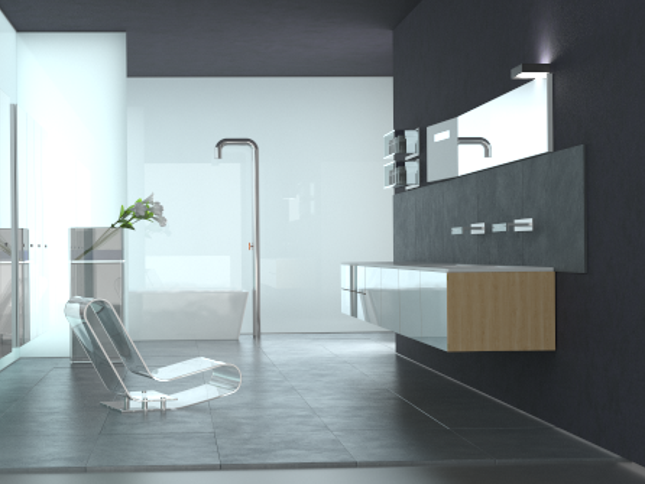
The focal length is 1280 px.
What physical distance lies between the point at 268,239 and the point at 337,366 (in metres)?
5.61

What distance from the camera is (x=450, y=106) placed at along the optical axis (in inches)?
473

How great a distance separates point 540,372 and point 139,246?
1038 centimetres

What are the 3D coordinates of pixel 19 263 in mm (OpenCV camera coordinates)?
(-2760, 198, 11540)

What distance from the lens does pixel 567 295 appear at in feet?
27.8

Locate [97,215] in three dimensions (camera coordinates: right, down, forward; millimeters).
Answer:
(-2608, -301, 14745)

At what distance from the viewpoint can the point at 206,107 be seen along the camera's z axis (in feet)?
61.4

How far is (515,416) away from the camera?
9.33m

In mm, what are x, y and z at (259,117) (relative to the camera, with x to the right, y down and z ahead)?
(-928, -1823, 18811)

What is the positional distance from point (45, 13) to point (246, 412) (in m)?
6.00

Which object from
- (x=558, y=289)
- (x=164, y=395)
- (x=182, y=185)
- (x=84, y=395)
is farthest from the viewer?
(x=182, y=185)

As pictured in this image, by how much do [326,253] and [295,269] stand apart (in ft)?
1.66

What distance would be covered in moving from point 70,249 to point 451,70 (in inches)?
186

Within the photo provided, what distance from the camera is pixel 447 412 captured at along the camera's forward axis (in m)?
9.58

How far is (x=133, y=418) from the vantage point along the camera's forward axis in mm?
9271

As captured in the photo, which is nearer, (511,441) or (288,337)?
(511,441)

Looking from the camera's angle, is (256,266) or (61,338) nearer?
(61,338)

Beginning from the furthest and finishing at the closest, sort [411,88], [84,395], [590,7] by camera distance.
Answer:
[411,88], [84,395], [590,7]

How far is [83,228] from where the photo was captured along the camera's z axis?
13.9 meters

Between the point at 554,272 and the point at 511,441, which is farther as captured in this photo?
the point at 554,272

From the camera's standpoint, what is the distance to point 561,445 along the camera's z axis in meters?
7.97

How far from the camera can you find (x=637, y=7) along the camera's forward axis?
7.20 metres

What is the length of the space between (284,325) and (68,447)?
36.0 ft
